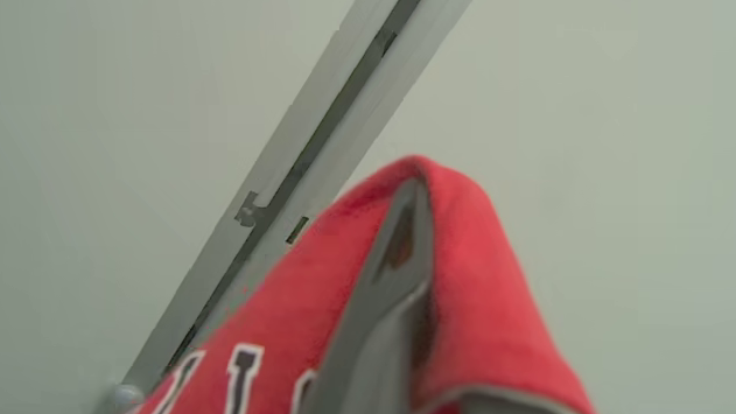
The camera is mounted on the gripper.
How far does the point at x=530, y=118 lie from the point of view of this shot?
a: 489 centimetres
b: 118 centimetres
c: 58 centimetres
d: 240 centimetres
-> c
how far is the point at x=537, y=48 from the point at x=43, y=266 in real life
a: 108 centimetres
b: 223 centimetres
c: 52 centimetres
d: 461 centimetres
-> c
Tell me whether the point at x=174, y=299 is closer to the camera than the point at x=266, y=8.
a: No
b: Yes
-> a
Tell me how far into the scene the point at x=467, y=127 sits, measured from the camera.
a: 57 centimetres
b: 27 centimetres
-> a
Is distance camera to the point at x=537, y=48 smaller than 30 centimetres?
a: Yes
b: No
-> b
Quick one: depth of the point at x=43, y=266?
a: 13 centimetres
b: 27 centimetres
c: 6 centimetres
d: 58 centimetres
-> d
